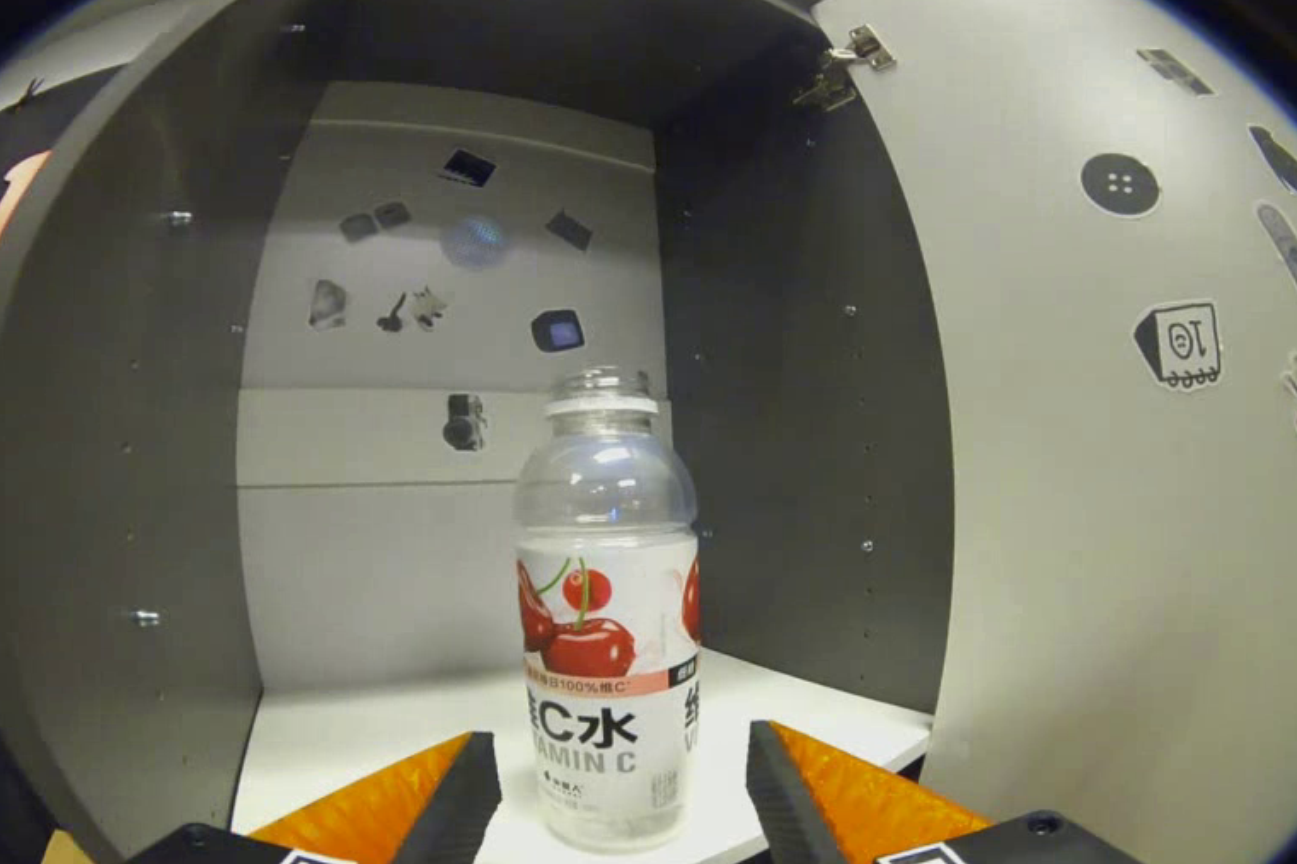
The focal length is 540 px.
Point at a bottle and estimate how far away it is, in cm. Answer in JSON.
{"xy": [607, 570], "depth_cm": 16.2}
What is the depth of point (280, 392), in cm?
32.6
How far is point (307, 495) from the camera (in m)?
0.333
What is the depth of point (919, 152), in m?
0.224
